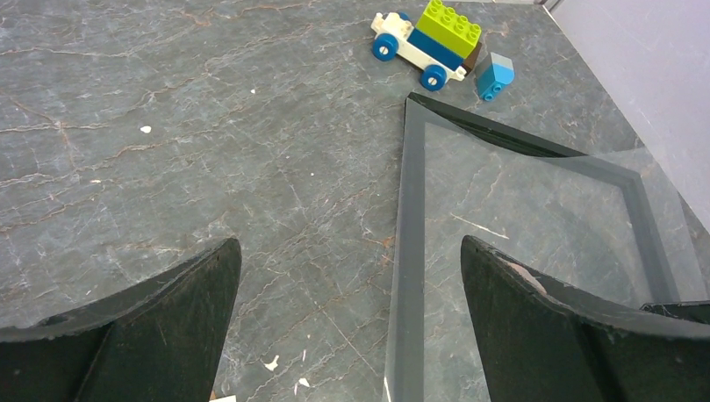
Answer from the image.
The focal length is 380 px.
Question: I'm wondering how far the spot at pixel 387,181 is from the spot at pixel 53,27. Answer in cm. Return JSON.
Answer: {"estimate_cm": 30.6}

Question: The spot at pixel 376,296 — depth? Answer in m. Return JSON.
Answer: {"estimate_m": 0.305}

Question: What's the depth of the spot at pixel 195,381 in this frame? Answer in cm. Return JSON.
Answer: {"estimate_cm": 10.5}

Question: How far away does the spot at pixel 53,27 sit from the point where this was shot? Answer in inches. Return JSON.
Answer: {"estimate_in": 12.0}

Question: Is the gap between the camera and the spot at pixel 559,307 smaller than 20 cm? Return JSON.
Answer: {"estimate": true}

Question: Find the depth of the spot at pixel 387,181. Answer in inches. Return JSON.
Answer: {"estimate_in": 14.1}

